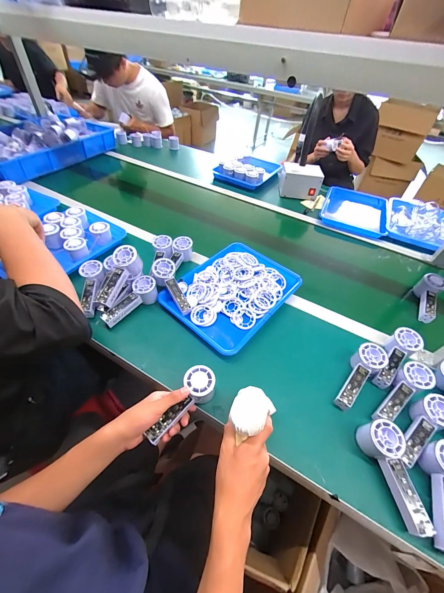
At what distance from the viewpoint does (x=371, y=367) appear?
0.51 meters

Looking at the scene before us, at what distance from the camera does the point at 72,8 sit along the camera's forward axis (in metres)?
0.50

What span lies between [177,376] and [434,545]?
1.583 feet

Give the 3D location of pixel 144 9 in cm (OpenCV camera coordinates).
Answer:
(-14.1, -51.7, 44.7)

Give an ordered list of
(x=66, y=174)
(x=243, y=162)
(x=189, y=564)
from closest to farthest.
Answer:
(x=189, y=564) < (x=66, y=174) < (x=243, y=162)

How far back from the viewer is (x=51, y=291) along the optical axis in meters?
0.40

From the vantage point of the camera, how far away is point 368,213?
157.8 centimetres

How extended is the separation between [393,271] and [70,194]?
1414mm

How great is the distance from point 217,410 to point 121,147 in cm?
140.5

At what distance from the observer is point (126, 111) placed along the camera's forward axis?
1417 millimetres

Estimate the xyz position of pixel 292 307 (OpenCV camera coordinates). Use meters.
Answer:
(0.190, 0.031, 0.665)

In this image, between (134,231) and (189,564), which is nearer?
(189,564)

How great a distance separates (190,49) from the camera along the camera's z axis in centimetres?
47.2

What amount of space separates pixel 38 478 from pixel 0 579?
0.644 ft

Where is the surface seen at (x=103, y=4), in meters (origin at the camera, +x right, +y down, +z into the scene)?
(-0.226, -0.554, 0.471)

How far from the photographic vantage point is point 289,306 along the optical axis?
0.67 metres

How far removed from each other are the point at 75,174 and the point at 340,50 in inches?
43.06

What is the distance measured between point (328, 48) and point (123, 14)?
0.39m

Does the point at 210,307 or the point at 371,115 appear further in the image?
the point at 371,115

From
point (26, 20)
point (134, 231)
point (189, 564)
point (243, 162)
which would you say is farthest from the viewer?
point (243, 162)

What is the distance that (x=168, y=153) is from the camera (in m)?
1.30

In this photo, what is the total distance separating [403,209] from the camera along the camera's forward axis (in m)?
0.98

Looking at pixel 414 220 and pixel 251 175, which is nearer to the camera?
pixel 414 220
